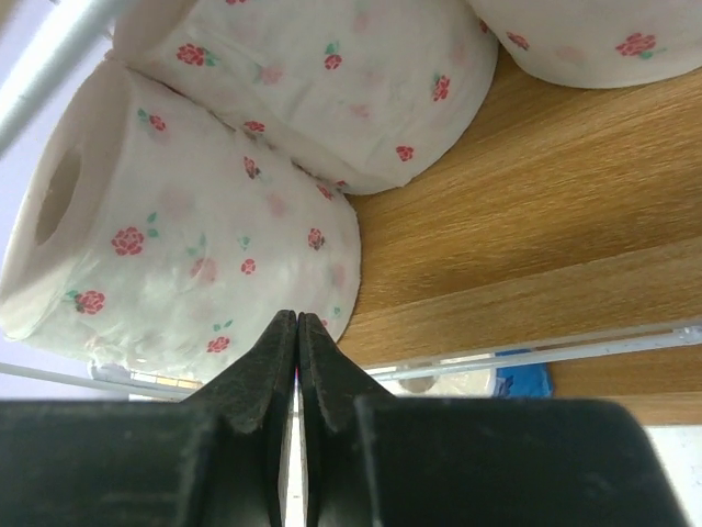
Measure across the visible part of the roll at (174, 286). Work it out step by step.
Real size: about 9.2 cm
Endpoints: (141, 370), (236, 132)
Apparent size = sqrt((236 - 141)^2 + (370 - 132)^2) = 256 px
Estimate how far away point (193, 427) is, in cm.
3.6
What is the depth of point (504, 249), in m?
0.165
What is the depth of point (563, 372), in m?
0.353
